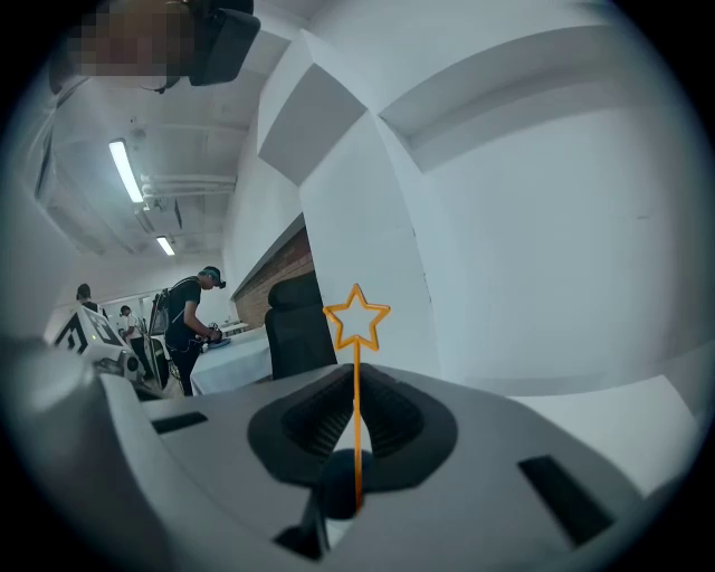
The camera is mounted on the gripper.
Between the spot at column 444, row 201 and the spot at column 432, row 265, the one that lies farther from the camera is the spot at column 444, row 201.
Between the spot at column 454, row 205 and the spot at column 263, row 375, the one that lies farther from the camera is the spot at column 263, row 375.
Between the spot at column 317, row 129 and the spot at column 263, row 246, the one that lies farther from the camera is the spot at column 263, row 246.
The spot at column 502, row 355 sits 365 mm from the camera.
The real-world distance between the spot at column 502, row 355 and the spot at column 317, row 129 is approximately 851 mm.
